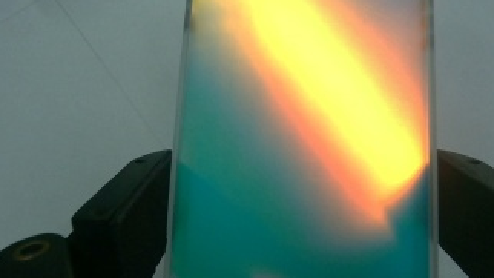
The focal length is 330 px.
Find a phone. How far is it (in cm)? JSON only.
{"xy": [302, 241], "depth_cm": 8.2}
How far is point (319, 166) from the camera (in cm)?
8.3
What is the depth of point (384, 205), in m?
0.082
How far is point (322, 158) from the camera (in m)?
0.083
